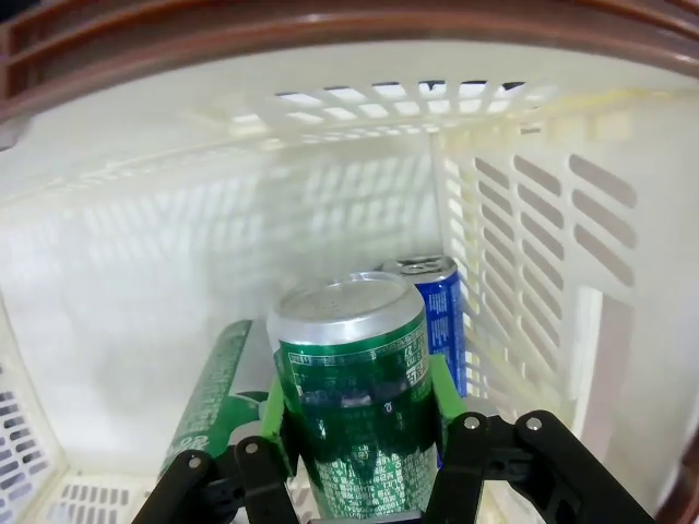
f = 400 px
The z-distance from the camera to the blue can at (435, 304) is 20.7 cm.
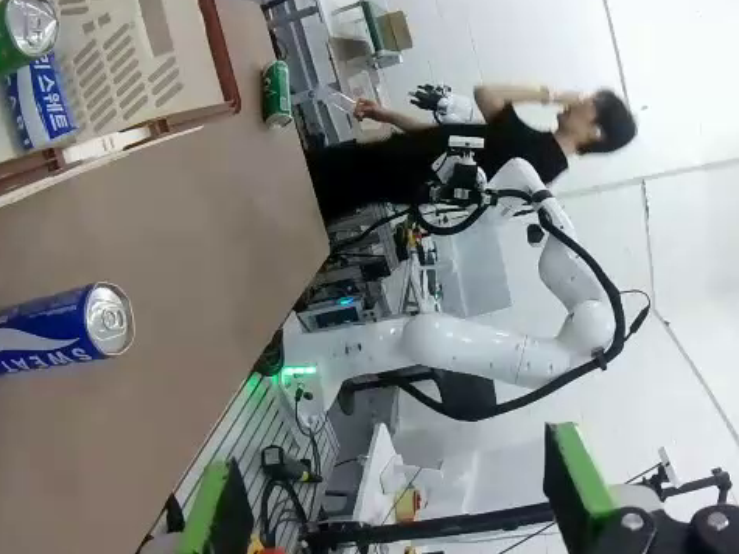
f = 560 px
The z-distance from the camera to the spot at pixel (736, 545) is 8.7 cm.
